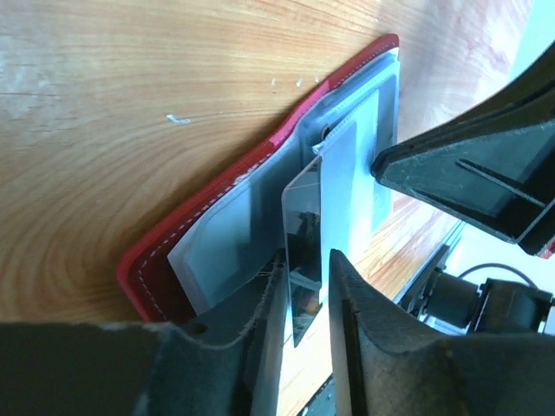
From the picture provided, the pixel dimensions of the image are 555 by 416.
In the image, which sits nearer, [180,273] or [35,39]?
[35,39]

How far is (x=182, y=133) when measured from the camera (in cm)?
9.8

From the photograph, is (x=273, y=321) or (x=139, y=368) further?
(x=273, y=321)

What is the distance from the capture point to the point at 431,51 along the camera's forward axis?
234 mm

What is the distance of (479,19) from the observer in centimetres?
31.0

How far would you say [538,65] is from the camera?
0.17 m

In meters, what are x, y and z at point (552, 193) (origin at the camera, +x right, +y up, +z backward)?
(0.127, 0.007, -0.161)

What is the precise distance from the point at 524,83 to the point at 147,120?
0.549ft

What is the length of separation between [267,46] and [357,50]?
61mm

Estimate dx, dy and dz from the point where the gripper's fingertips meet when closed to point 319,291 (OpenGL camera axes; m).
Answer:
(0.006, -0.016, -0.006)

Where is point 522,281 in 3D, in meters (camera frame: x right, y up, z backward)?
(0.480, -0.144, -0.688)

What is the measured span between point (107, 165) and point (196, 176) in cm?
2.6

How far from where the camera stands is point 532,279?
67.8 cm

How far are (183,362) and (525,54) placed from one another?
0.76 m

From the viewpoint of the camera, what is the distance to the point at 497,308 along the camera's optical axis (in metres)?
0.42

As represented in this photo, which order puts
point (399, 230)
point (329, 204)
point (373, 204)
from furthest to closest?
point (399, 230)
point (373, 204)
point (329, 204)

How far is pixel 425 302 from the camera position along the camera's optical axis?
0.47 metres

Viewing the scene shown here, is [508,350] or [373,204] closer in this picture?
[508,350]

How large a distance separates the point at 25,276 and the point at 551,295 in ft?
1.62

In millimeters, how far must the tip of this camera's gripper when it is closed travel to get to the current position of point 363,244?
59

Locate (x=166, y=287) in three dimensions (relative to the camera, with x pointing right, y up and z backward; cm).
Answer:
(-2.9, -2.1, -10.2)

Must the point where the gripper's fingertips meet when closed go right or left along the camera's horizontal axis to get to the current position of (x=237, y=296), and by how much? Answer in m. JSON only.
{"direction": "left", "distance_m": 0.022}

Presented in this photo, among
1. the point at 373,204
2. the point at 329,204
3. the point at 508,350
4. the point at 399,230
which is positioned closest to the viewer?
the point at 508,350

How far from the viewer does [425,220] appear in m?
0.39

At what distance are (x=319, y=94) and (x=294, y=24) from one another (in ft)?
0.09

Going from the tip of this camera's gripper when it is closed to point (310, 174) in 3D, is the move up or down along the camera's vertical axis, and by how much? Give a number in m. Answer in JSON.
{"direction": "up", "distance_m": 0.030}

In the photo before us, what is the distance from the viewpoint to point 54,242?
3.16 inches
